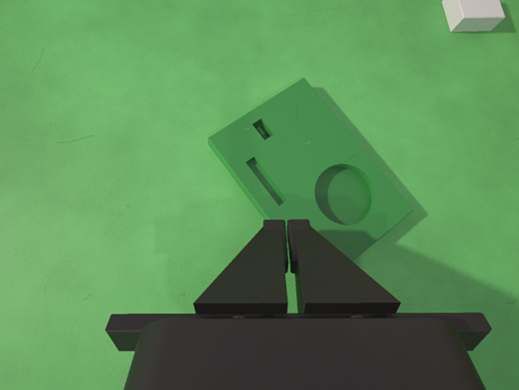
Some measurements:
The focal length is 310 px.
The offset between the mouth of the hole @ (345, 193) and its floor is 0.006 m.
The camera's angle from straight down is 15°.
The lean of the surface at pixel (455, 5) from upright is 1°.
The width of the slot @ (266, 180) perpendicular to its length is 0.005 m.
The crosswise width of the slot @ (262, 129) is 0.006 m.
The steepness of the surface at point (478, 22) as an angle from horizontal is 90°.
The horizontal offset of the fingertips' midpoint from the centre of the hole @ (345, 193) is 0.040 m.
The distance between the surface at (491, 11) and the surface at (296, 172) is 0.168 m.
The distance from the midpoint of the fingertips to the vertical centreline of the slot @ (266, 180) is 0.026 m.
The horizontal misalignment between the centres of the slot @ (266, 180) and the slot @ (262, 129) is 0.028 m.
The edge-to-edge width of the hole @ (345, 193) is 0.033 m.
